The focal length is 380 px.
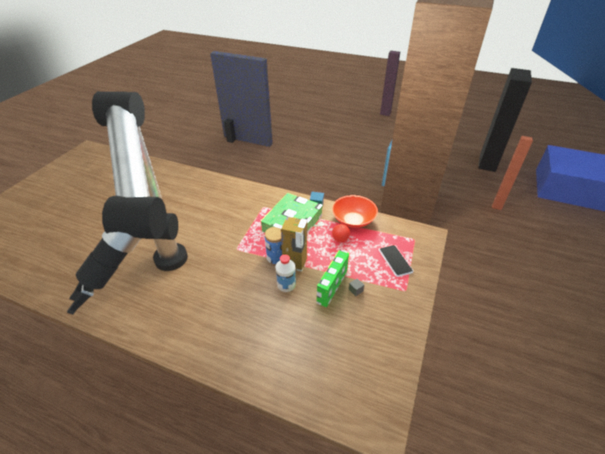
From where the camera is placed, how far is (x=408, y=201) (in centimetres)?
260.6

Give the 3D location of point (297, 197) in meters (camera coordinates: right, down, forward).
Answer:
(-0.021, -0.122, 1.593)

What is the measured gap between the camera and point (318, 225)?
5.089 ft

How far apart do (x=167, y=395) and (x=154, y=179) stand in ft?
4.07

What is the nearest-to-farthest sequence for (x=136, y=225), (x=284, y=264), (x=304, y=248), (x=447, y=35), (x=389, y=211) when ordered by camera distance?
1. (x=136, y=225)
2. (x=284, y=264)
3. (x=304, y=248)
4. (x=447, y=35)
5. (x=389, y=211)

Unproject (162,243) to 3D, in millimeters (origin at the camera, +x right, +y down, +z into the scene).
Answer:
(-485, 56, 1315)

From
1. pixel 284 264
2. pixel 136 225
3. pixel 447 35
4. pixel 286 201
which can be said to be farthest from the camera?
pixel 447 35

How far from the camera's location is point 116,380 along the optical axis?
195.5 cm

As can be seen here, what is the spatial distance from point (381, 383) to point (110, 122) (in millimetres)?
1000

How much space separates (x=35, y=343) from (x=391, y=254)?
6.614ft

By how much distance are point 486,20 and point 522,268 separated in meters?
1.53

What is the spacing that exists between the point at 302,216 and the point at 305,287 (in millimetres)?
309

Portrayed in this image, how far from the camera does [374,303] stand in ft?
4.17

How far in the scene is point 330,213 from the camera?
160.7cm

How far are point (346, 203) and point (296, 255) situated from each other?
0.40 meters

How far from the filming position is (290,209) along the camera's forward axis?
1540mm

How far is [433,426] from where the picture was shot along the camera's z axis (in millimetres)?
1781

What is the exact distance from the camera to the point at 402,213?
8.818ft

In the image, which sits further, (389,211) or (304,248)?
(389,211)

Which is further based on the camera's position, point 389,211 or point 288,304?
point 389,211

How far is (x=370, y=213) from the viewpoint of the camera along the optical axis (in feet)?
5.15

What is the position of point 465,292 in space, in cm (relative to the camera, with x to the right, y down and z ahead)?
(100.4, 40.3, 234.6)
